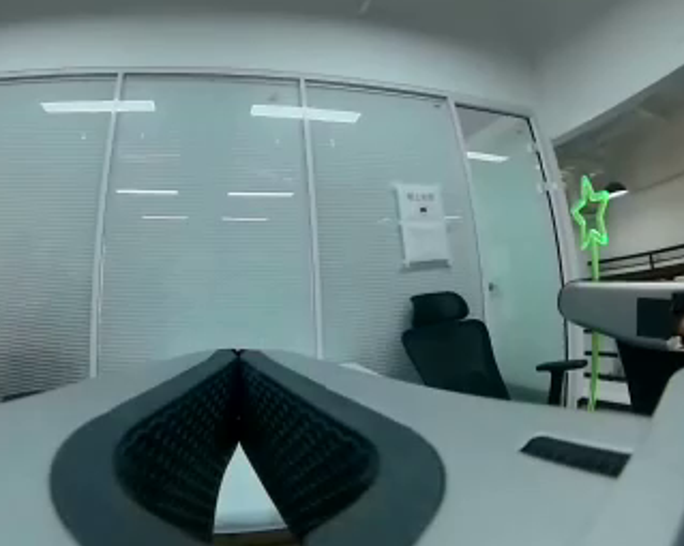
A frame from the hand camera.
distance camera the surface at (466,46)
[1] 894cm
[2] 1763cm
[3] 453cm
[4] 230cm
4
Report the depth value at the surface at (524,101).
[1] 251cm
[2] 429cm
1
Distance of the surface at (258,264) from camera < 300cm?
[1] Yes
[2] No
1
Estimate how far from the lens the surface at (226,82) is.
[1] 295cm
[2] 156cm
2
